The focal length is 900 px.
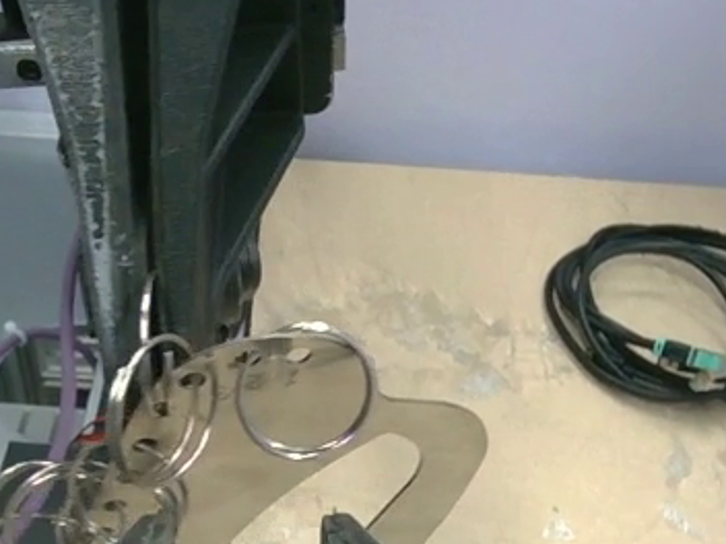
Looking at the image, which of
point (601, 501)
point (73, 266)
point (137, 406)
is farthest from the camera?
point (73, 266)

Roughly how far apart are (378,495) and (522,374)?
5.49 inches

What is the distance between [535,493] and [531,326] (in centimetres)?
13.8

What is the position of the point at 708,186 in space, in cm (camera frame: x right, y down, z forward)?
(27.8, -6.8, 77.2)

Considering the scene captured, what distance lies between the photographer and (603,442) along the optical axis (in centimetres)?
55.2

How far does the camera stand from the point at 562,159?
78.4cm

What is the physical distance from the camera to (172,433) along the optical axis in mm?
142

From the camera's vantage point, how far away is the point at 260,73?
0.558 ft

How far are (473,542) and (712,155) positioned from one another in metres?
0.447

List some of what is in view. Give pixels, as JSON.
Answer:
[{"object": "keyring", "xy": [411, 450]}]

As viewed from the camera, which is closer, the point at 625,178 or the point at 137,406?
the point at 137,406

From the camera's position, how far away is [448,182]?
0.738 meters

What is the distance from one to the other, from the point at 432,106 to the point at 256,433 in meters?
0.627

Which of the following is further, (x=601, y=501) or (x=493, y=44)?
(x=493, y=44)

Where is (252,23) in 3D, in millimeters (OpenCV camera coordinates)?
(-22, -48, 178)

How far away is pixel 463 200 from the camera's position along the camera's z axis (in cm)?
72.0

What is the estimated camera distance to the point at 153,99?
0.142 meters

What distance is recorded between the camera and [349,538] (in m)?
0.116
